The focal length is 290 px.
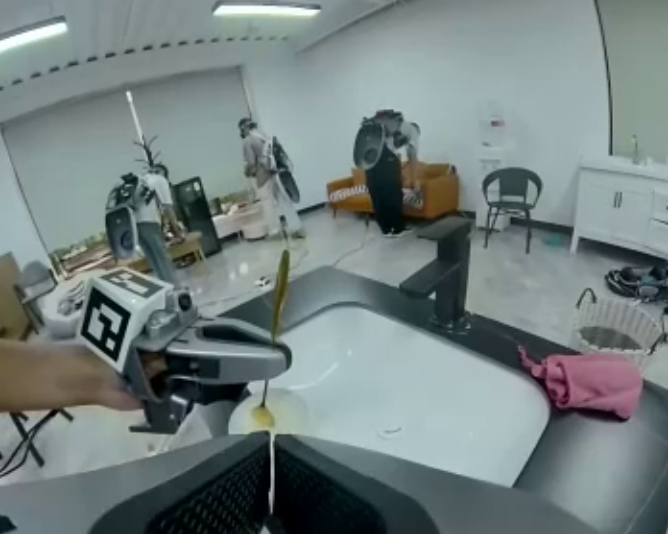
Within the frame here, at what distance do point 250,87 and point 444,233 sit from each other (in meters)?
4.57

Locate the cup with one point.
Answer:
(279,406)

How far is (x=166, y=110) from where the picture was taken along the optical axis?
3.27 meters

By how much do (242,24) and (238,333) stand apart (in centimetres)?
437.5

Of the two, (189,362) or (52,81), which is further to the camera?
(52,81)

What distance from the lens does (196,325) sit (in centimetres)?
25.2

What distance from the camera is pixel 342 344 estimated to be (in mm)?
520

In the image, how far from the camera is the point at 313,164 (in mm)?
4842

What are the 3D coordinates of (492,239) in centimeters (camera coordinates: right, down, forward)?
(161.3, -29.2, 287.8)

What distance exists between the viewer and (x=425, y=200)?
3.31 m

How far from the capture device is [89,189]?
2.83 metres

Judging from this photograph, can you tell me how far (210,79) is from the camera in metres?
3.56

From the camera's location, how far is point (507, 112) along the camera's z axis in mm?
2655

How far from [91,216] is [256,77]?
3.12 m

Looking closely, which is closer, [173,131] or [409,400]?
[409,400]

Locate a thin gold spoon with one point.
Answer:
[275, 306]

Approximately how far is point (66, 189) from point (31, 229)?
0.68m

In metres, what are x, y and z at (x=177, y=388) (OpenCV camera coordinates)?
(-0.140, 0.112, 0.224)

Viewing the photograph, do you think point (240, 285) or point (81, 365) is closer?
point (81, 365)
